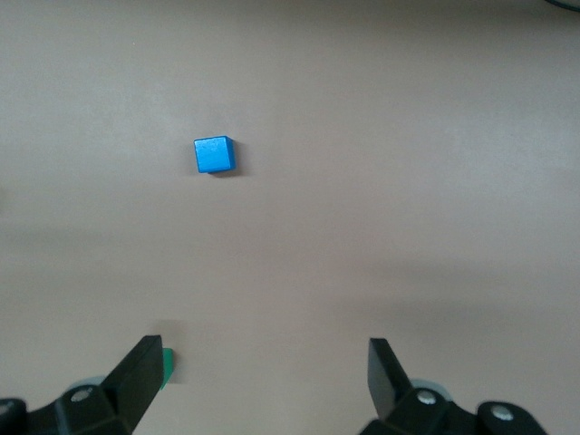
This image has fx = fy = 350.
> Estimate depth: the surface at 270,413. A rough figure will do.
62 cm.
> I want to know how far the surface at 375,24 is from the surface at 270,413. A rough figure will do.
Looks like 68 cm.
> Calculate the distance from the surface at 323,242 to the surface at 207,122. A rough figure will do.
Roughly 27 cm.
